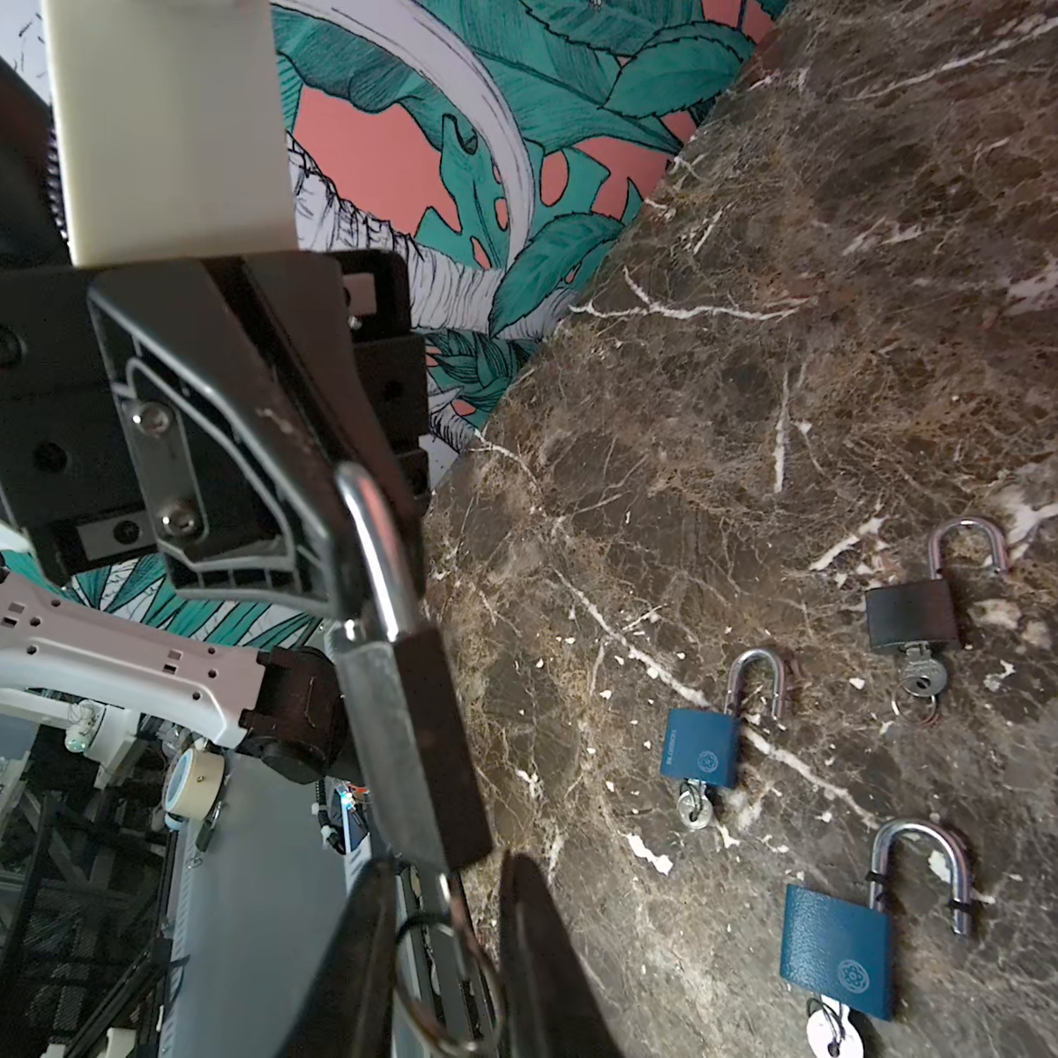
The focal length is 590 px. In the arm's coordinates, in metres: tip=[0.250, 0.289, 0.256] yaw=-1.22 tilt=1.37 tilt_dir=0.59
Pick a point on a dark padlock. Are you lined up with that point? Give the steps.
Dark padlock: pixel (419, 742)
Where the gripper would land if lowered straight down: (944, 1049)
Error right in the image ~ 0.028 m, after correcting for the viewing angle (in raw pixels, the point is left of the landing spot)
Error up in the image ~ 0.001 m
Image right, in the arm's axes = (cos(yaw), sin(yaw)) = (cos(-1.22), sin(-1.22)) = (0.344, -0.939)
Image up, in the arm's axes = (-sin(yaw), cos(yaw)) = (0.939, 0.344)
Move = error right * image right + error up * image up = 0.028 * (0.344, -0.939) + 0.001 * (0.939, 0.344) = (0.011, -0.026) m
Goal = tip + move = (0.250, 0.289) + (0.011, -0.026) = (0.261, 0.263) m
Distance to move = sqrt(0.011**2 + (-0.026)**2) = 0.028 m
Lined up (within 0.02 m)? 0.028 >= 0.02, so no
